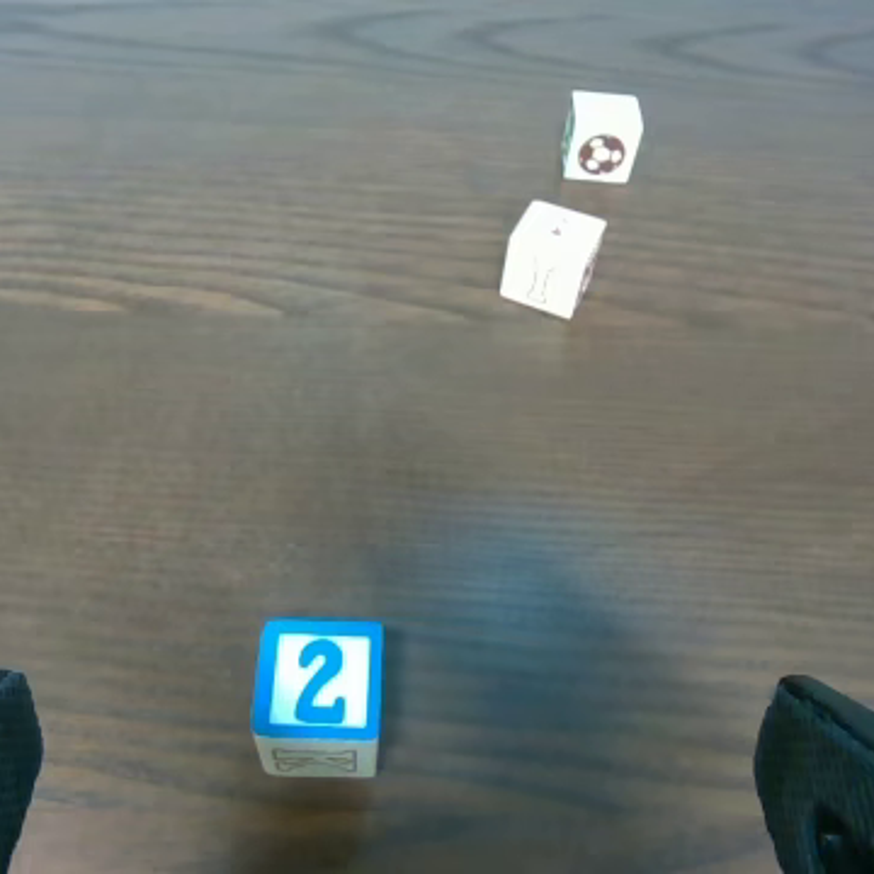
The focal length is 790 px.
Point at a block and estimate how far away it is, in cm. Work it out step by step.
Pixel: (319, 654)
Edges: (318, 620), (318, 775)
Span in pixels = 775 − 620 = 155 px
Physical span ≈ 3.8 cm
Distance = focal length × physical span / span in pixels = 790 × 3.8 / 155 = 19.4 cm
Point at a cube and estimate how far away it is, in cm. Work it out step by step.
Pixel: (557, 239)
Edges: (533, 308), (566, 209)
Span in pixels = √((566 − 533)² + (308 − 209)²) = 104 px
Physical span ≈ 3.9 cm
Distance = focal length × physical span / span in pixels = 790 × 3.9 / 104 = 29.6 cm
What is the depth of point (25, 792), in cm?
9.5
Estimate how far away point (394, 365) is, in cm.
29.5
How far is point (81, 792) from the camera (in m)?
0.198
